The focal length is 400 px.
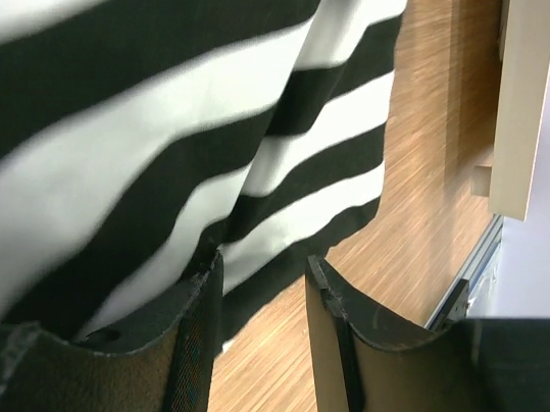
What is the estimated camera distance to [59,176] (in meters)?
0.092

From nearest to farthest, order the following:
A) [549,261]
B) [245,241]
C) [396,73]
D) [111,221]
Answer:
1. [111,221]
2. [245,241]
3. [396,73]
4. [549,261]

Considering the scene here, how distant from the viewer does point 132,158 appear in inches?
4.05

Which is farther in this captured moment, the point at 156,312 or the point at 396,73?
the point at 396,73

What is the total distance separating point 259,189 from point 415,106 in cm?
19.6

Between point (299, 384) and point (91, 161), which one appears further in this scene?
point (299, 384)

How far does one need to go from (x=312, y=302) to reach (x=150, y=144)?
6.5 centimetres

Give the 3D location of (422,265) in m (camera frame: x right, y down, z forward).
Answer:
(0.139, 0.056, 0.376)

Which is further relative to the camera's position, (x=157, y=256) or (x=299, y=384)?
(x=299, y=384)

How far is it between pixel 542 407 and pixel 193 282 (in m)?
0.091

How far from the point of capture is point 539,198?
619mm

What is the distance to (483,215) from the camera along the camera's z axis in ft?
1.758

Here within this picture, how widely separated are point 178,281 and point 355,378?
0.077 metres

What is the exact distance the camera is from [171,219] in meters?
0.120

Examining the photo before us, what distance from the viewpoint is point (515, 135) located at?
333 mm

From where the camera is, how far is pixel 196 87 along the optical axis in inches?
4.34

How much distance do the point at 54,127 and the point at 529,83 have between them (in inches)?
13.44

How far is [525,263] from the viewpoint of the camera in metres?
0.675

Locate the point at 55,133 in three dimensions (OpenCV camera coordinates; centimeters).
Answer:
(-4.8, -1.6, 8.8)

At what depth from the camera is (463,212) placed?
454 millimetres

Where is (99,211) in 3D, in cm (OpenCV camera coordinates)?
(-4.4, 0.1, 10.1)

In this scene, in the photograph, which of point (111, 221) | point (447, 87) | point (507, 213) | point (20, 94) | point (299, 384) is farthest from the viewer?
point (507, 213)

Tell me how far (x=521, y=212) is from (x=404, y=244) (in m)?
0.123
